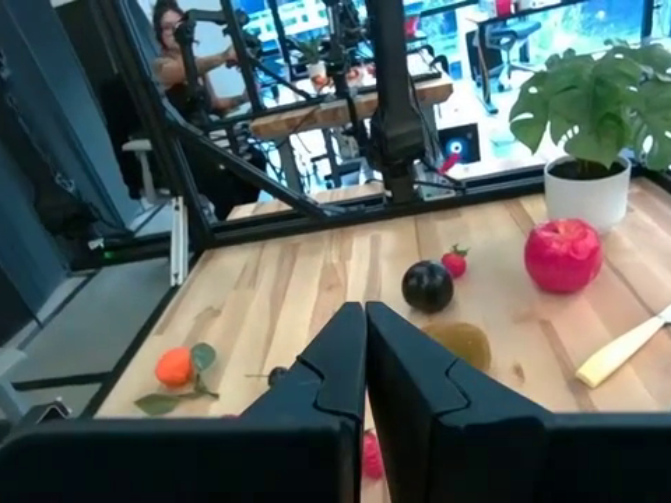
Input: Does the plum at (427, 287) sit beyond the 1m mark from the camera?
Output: no
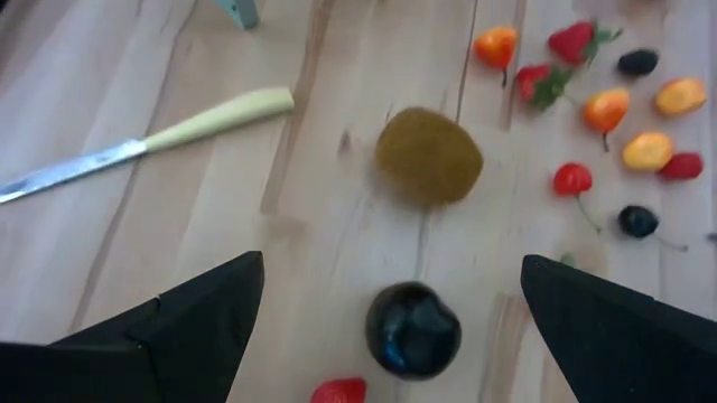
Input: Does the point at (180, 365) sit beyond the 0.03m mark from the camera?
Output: yes
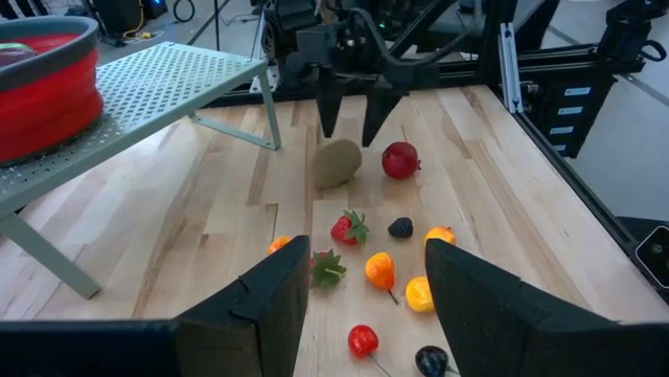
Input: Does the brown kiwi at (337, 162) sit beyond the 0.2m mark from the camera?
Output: yes
